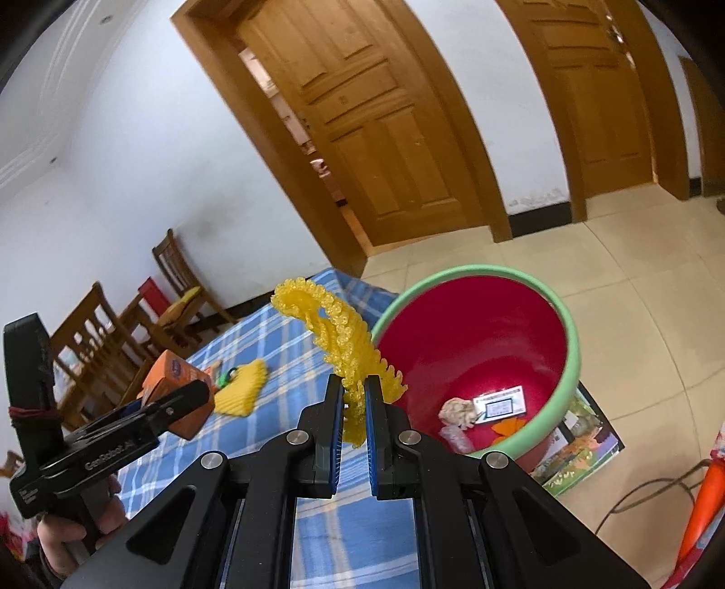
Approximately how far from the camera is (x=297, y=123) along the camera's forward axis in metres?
1.415

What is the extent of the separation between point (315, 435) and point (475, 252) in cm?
137.4

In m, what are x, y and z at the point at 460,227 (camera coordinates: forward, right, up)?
(1.471, 0.591, 0.470)

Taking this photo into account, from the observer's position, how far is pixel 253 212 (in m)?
1.462

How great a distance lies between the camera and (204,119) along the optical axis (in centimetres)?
108.6

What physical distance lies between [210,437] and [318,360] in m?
0.185

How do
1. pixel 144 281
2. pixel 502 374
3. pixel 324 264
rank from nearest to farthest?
pixel 502 374 < pixel 324 264 < pixel 144 281

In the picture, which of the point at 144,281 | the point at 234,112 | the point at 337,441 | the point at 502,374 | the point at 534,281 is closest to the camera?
the point at 337,441

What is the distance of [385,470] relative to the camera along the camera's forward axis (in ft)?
0.217

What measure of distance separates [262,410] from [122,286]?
3.228m

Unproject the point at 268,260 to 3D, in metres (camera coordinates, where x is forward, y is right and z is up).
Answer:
(1.685, -0.549, 0.314)

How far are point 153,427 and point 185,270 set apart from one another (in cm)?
194.7

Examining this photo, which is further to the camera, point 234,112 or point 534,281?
point 234,112

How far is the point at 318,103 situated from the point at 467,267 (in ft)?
4.848

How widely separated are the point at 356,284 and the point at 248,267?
4.675ft

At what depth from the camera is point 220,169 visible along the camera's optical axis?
1292mm

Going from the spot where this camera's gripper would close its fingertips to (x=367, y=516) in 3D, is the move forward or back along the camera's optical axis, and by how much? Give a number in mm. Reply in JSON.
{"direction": "forward", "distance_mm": 28}

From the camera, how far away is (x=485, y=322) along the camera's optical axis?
0.362 metres

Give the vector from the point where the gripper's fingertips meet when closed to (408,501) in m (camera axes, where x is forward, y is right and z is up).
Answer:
(0.025, 0.034, -0.092)

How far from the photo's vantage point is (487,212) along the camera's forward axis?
1.156m

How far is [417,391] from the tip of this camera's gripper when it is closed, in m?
0.315

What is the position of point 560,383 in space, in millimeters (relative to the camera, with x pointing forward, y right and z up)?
(167, 156, -55)

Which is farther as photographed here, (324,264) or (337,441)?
(324,264)

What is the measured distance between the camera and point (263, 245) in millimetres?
1611

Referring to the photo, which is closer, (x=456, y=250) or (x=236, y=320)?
(x=456, y=250)

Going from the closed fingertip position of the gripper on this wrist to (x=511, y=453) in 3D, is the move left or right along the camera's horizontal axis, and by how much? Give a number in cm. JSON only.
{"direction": "right", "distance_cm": 11.0}

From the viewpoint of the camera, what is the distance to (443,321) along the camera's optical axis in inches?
14.79
